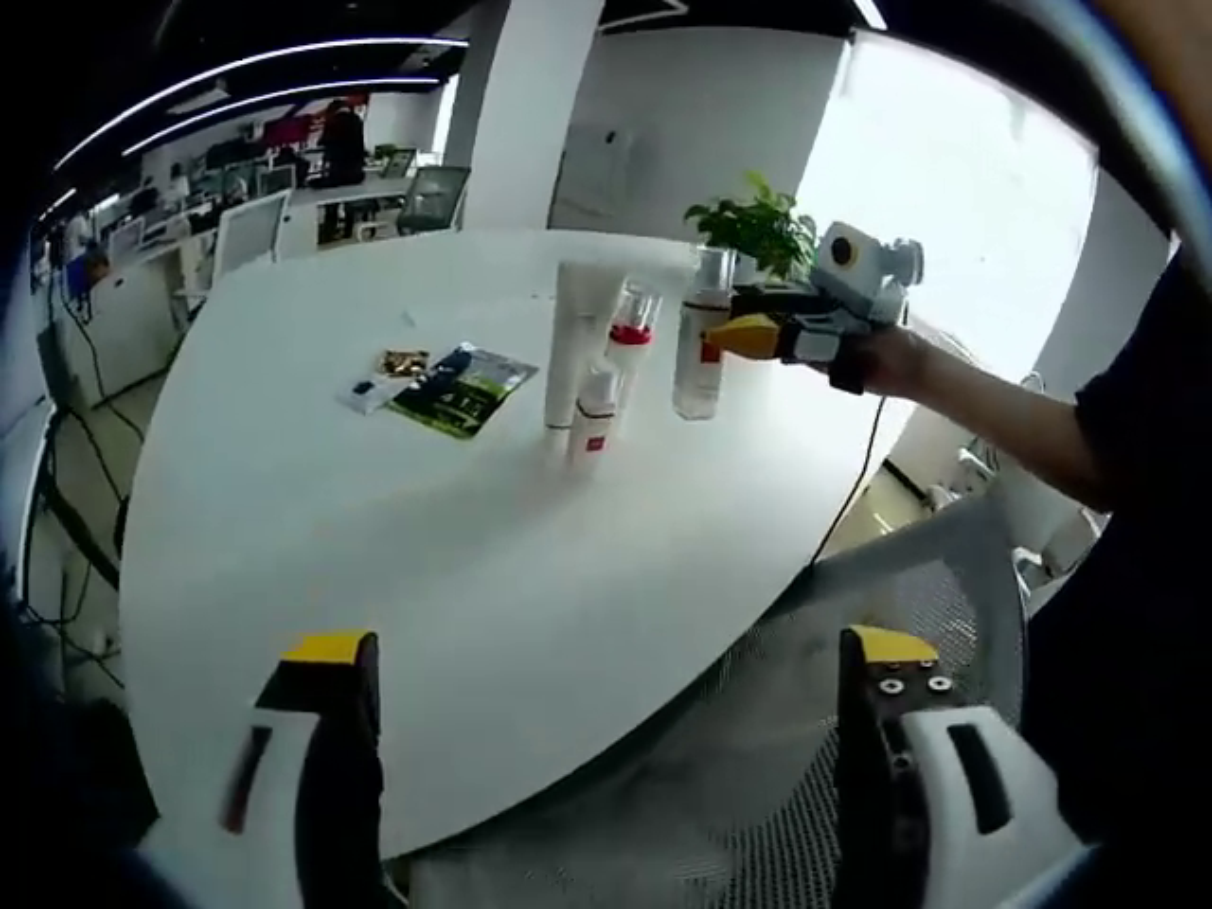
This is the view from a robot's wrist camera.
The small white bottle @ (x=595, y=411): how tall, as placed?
117 mm
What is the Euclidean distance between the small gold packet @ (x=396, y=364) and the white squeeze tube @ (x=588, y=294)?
293 mm
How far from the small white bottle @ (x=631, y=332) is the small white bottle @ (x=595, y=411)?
82 mm
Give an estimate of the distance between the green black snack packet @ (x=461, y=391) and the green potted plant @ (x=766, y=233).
879 mm
